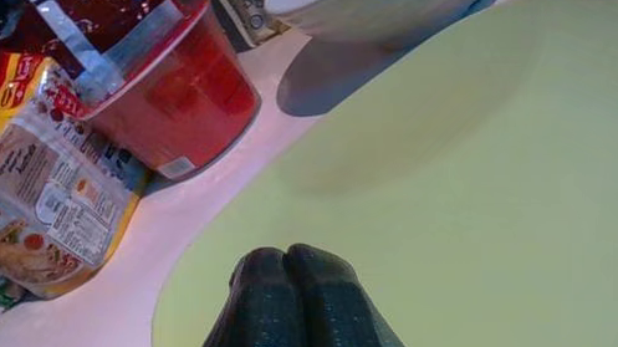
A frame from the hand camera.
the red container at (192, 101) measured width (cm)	10.8
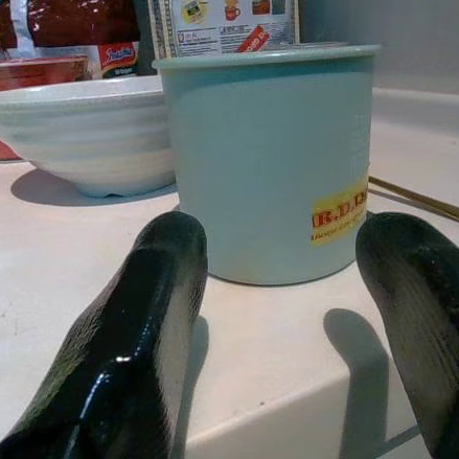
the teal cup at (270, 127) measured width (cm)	7.5
